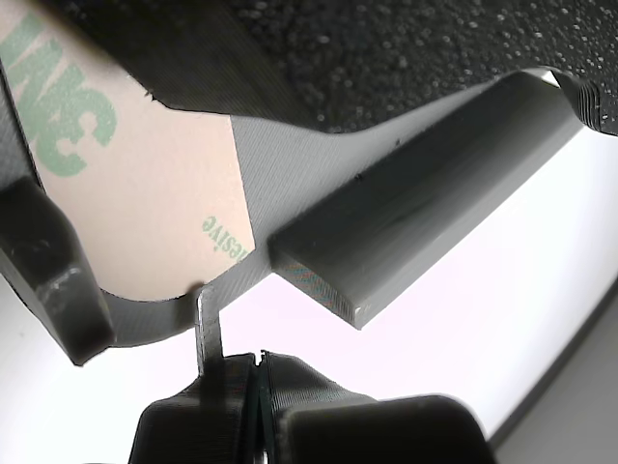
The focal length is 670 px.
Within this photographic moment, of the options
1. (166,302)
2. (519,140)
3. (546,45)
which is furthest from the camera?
(519,140)

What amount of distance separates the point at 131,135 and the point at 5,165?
0.74 inches

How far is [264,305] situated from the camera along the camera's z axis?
20.8 centimetres

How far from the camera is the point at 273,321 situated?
216 millimetres

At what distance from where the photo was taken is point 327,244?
11.8 cm

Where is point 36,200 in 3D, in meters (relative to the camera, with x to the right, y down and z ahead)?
(-0.033, -0.005, 0.071)

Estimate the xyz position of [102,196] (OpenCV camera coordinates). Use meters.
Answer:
(-0.030, -0.007, 0.086)

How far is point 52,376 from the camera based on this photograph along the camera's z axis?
153 mm

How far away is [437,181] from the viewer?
0.425 ft

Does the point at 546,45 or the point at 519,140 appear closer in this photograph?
the point at 546,45

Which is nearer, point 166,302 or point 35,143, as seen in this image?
point 35,143

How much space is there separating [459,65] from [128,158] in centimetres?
4.7

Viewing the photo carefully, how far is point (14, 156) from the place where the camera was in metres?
0.074

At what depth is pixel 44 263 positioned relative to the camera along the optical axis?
0.207 feet

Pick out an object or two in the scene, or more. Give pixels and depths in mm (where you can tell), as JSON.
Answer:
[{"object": "tan film", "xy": [164, 184]}, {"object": "grey ridge", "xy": [424, 203], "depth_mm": 125}]

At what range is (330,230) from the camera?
120 mm
